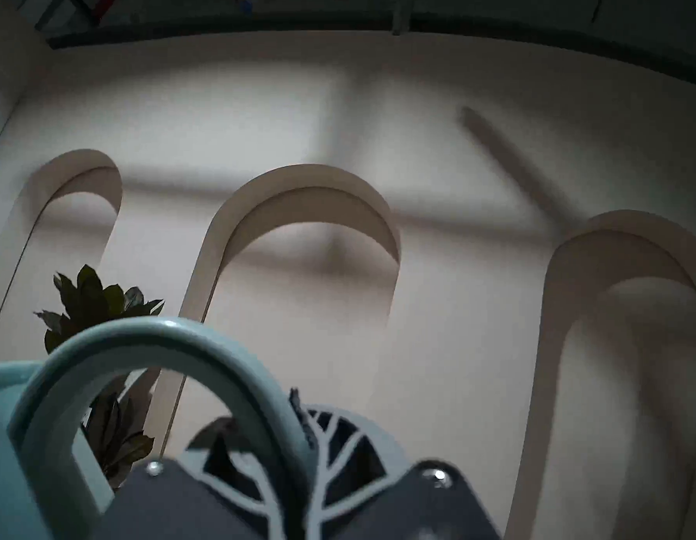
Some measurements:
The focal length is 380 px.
Need depth of the spot at (345,243) from the camera.
Answer:
1.67m
please estimate depth for the spot at (653,467)
Answer:
1.24m
Who is nearer to the camera, the spot at (583,48) or the spot at (619,214)?
Answer:
The spot at (619,214)
need distance the spot at (583,48) to the spot at (653,467)
Answer:
1.82m
